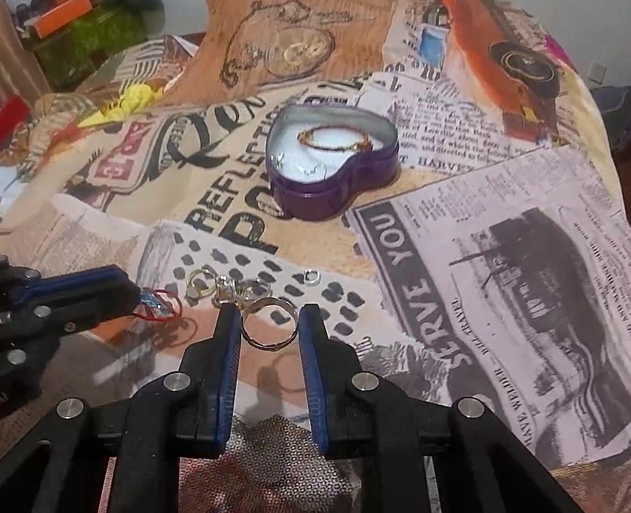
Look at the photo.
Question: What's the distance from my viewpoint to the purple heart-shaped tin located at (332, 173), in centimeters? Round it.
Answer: 22 centimeters

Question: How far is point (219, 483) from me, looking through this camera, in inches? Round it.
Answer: 4 inches

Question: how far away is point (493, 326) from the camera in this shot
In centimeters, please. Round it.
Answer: 18 centimeters

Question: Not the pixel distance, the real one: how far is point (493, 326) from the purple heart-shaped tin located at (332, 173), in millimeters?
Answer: 136 millimeters

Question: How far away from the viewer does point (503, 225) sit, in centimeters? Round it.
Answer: 22 centimeters

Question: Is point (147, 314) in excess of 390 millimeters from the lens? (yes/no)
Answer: no

